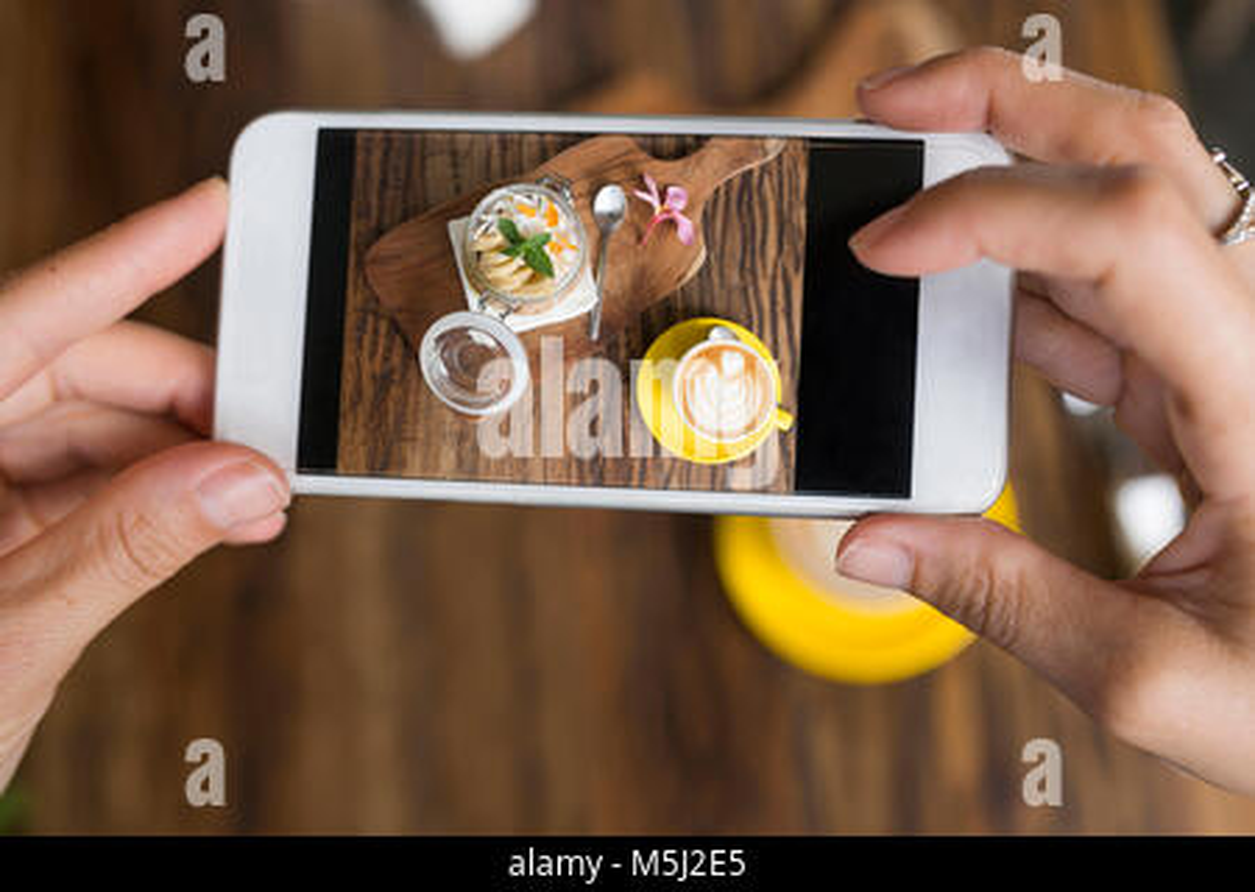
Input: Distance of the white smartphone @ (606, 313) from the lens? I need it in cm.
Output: 25.6
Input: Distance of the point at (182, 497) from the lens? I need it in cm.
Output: 23.3
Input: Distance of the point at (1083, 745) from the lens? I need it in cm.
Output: 33.7
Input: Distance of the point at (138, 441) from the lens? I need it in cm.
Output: 29.3
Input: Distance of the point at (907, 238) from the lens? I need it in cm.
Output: 23.2
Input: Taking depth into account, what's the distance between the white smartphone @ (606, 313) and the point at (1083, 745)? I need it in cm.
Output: 16.5
